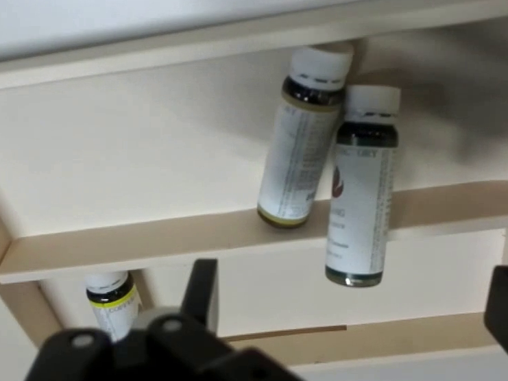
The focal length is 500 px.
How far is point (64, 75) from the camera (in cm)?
17.5
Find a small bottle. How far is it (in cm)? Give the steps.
Location: (312, 92)
Endpoints: (274, 126), (331, 139)
Size in pixels = sqrt((331 - 274)^2 + (139 - 126)^2) = 58 px
Real size: about 2.3 cm
Distance from the camera = focal length * real size / size in pixels = 500 * 2.3 / 58 = 19.8 cm
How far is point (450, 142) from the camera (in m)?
0.217
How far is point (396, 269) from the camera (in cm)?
26.0
